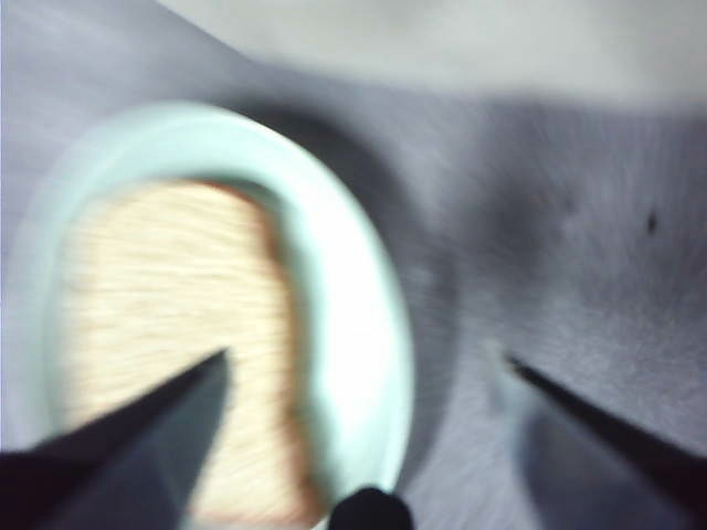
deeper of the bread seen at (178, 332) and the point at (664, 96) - the bread seen at (178, 332)
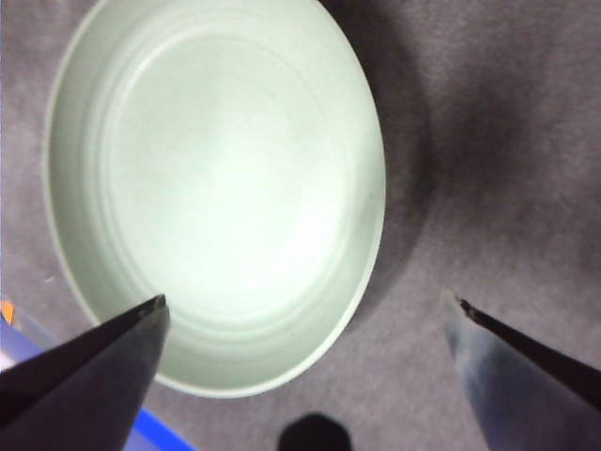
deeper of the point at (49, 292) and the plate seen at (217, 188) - the point at (49, 292)
